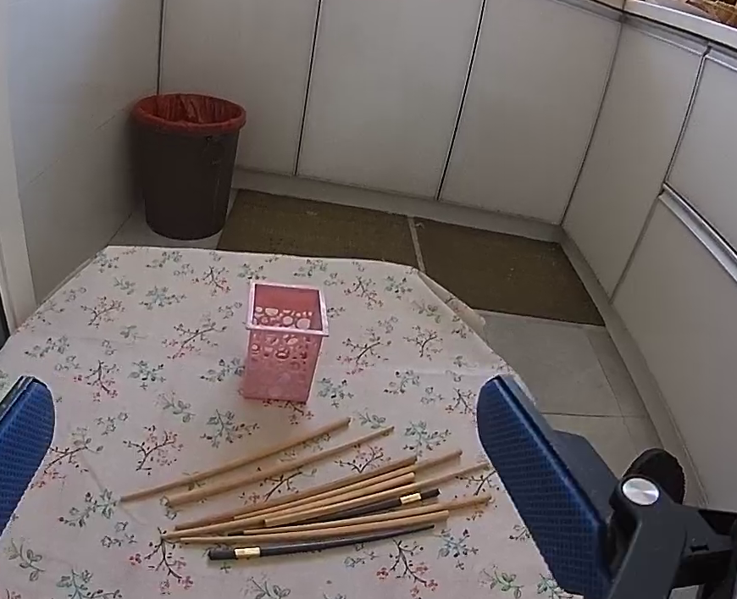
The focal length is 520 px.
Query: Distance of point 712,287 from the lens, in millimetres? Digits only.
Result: 830
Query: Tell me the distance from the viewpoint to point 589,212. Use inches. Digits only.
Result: 52
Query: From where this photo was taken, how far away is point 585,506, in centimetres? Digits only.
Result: 8
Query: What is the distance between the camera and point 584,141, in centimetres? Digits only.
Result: 133
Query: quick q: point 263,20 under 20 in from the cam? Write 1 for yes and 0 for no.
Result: 0
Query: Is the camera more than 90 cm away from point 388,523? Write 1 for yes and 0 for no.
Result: 0
